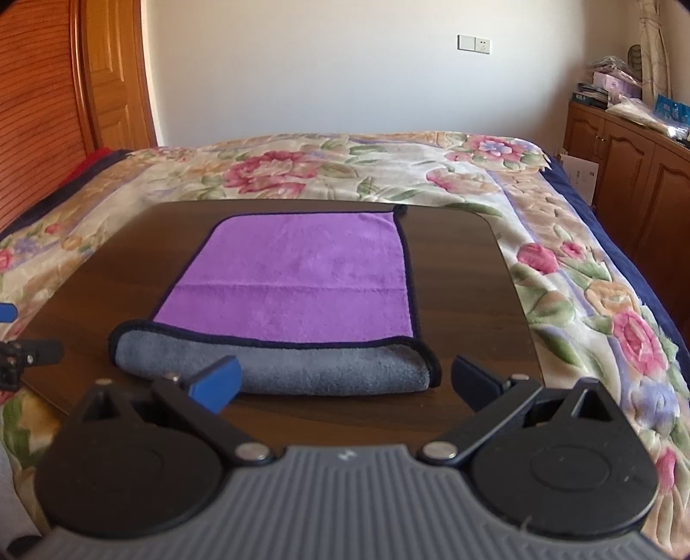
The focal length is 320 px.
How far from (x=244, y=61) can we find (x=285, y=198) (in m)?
1.366

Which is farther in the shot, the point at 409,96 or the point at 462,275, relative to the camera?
the point at 409,96

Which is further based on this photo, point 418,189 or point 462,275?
point 418,189

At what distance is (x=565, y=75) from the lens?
3.649 ft

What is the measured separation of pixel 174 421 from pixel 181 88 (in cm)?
207.6

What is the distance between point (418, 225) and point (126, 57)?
1.979m

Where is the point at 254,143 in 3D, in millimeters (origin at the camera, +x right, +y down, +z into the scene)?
(-292, -442, 908)

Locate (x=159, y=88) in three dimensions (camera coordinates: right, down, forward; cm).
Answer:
(-117.6, -122.3, 145.9)

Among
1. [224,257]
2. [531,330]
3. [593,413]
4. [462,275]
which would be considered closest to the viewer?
[593,413]

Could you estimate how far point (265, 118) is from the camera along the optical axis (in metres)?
1.556

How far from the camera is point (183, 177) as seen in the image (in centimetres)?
74.1

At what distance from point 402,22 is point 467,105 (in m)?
0.545

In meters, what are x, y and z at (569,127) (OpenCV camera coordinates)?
(1.186, -0.835, 1.245)

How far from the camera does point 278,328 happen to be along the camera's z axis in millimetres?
296

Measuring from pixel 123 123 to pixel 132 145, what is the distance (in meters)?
0.158

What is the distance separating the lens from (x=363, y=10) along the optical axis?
1138mm

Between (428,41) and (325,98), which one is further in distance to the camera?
(325,98)

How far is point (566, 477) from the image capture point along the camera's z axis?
4.1 cm

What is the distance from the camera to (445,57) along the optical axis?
1.231 metres

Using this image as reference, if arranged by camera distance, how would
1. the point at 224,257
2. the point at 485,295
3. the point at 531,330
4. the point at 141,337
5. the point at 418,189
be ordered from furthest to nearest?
the point at 418,189, the point at 224,257, the point at 485,295, the point at 531,330, the point at 141,337

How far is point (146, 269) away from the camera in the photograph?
1.265 ft

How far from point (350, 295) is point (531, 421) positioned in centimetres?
26.0

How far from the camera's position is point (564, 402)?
68 millimetres
